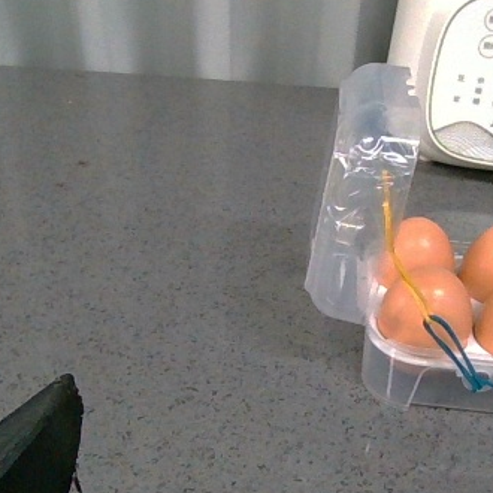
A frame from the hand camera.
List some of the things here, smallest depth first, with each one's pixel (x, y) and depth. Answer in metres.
brown egg: [399, 320], 0.274 m
brown egg: [419, 242], 0.304 m

